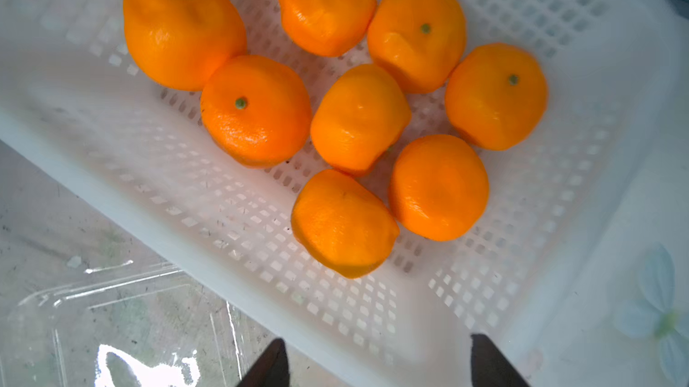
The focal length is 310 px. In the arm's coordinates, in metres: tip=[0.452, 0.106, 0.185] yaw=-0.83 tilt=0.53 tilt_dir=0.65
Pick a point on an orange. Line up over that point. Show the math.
Orange: at (183, 24)
Going straight down, the gripper lands at: (363, 268)
Gap right in the image ≈ -0.118 m
Gap up in the image ≈ 0.146 m
Image right, in the arm's axes = (cos(yaw), sin(yaw)) = (cos(-0.83), sin(-0.83)) = (0.675, -0.738)
Image up, in the arm's axes = (-sin(yaw), cos(yaw)) = (0.738, 0.675)
Move = gap right × image right + gap up × image up = -0.118 × (0.675, -0.738) + 0.146 × (0.738, 0.675) = (0.028, 0.186) m
New position = tip + move = (0.452, 0.106) + (0.028, 0.186) = (0.480, 0.292) m
Length of the move = √(0.028² + 0.186²) = 0.188 m
Lined up to begin with (within 0.02 m)? 0.188 ≥ 0.02, so no
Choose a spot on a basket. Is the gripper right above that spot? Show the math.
Basket: at (31, 64)
Going straight down, the gripper lands at: (363, 268)
Gap right in the image ≈ -0.195 m
Gap up in the image ≈ 0.114 m
Image right, in the arm's axes = (cos(yaw), sin(yaw)) = (cos(-0.83), sin(-0.83)) = (0.675, -0.738)
Image up, in the arm's axes = (-sin(yaw), cos(yaw)) = (0.738, 0.675)
Move = gap right × image right + gap up × image up = -0.195 × (0.675, -0.738) + 0.114 × (0.738, 0.675) = (-0.047, 0.221) m
New position = tip + move = (0.452, 0.106) + (-0.047, 0.221) = (0.405, 0.327) m
Length of the move = √((-0.047)² + 0.221²) = 0.226 m
Lined up (within 0.02 m)? 0.226 ≥ 0.02, so no
